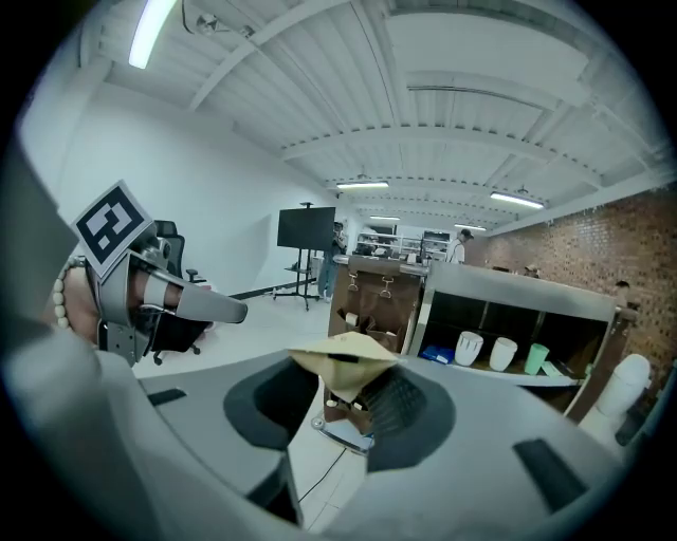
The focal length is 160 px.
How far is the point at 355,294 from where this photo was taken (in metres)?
0.49

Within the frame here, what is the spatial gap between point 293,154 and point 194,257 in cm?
240.8

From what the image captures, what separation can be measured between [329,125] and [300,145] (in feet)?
2.60

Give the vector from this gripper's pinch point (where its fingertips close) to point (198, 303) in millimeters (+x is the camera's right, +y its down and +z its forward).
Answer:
(-116, -23, 3)

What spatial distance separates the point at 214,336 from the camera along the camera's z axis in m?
1.39

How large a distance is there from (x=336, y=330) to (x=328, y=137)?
2879 millimetres

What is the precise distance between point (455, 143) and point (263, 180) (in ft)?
10.01

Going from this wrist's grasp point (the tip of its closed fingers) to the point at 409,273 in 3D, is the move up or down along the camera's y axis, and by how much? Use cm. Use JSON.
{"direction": "up", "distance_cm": 4.1}

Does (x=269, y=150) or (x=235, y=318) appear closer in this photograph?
(x=235, y=318)

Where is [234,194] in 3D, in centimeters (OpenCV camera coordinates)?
(-166.1, -116.0, 209.4)

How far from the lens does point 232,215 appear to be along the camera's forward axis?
213.7cm

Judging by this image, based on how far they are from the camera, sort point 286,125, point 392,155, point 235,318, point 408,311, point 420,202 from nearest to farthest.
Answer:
1. point 235,318
2. point 408,311
3. point 286,125
4. point 392,155
5. point 420,202

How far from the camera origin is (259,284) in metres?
2.79

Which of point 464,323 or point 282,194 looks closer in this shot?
point 464,323

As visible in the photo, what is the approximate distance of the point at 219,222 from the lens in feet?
6.50

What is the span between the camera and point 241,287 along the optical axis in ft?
8.08

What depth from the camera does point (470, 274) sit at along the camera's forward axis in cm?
32.3

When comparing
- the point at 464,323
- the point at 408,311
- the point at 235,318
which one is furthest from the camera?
the point at 464,323

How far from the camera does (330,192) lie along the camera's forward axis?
4.34 meters

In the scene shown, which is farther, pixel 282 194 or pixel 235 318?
pixel 282 194

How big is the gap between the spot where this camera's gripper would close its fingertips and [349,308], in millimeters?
412

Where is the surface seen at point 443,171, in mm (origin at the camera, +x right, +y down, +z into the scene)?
(2004, -1886, 2484)

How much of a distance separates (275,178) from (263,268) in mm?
1773

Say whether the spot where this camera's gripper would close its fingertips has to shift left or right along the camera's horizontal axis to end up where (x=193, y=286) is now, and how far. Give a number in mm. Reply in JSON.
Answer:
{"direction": "left", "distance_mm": 120}

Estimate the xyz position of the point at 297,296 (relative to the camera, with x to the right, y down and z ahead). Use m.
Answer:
(-0.850, 0.553, 3.093)

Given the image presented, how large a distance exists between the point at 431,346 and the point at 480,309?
40.8 centimetres

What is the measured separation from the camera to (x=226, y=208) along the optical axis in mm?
2043
